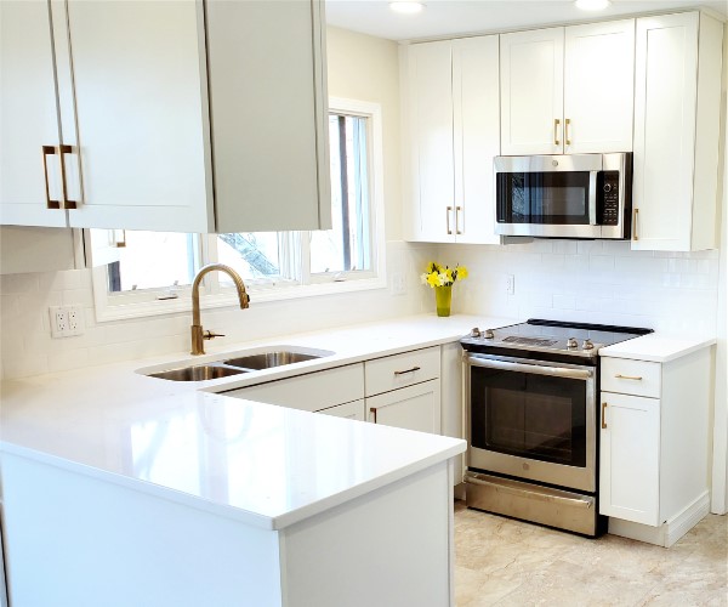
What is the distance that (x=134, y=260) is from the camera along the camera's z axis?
11.6ft

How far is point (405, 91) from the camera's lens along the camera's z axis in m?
4.55

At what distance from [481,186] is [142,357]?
6.35 feet

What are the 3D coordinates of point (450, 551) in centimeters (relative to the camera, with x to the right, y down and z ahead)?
(22, 64, 215)

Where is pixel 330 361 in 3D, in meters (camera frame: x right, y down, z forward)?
(-0.13, 0.23, 3.35)

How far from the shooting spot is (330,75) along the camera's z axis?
4141mm

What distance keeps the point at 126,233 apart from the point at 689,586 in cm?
268

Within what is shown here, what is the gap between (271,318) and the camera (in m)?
4.00

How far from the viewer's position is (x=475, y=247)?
15.5ft

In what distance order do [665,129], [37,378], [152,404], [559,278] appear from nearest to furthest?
1. [152,404]
2. [37,378]
3. [665,129]
4. [559,278]

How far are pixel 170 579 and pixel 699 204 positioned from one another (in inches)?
114

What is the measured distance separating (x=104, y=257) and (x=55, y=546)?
1104mm

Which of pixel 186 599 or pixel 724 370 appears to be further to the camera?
pixel 724 370

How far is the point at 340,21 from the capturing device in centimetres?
400

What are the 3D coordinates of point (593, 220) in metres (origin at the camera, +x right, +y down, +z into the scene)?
(1.06, -0.38, 3.86)

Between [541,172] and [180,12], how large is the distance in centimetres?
258

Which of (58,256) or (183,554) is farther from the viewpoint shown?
(58,256)

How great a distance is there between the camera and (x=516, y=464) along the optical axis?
3.99 meters

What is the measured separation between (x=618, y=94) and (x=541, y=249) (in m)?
0.96

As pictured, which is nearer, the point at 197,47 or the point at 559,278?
the point at 197,47

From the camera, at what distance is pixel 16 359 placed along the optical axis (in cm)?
304

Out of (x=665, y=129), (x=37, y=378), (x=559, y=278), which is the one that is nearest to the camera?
(x=37, y=378)

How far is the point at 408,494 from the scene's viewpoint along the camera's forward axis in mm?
1992
